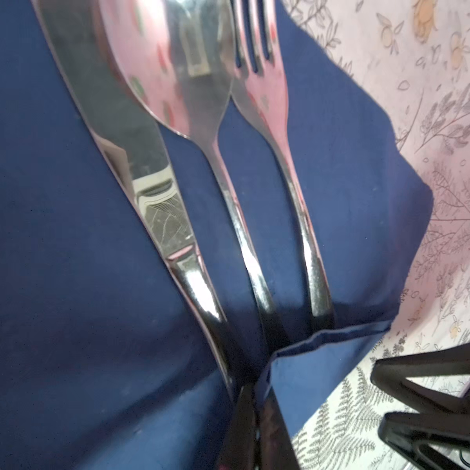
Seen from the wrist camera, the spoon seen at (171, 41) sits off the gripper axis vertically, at 0.102m up.
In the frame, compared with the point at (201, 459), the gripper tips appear higher.
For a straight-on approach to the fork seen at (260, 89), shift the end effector 0.002m right and 0.092m up.
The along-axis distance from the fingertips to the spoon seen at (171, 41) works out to 0.026m.
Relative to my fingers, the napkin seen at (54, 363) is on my left.
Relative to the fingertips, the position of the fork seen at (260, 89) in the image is higher.
